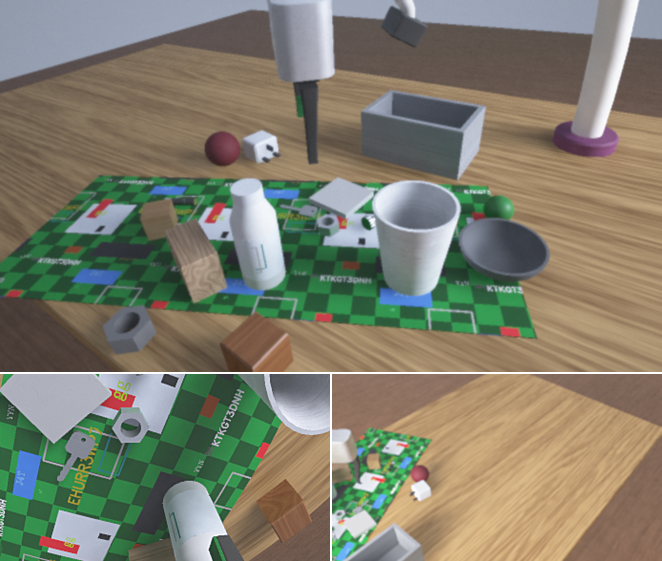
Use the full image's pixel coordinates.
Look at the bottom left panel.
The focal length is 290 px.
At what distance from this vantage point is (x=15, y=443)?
22.4 cm

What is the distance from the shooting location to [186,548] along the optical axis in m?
0.211

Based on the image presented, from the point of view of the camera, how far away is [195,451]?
0.851 ft

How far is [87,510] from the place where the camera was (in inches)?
10.76

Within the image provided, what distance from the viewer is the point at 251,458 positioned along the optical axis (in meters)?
0.275
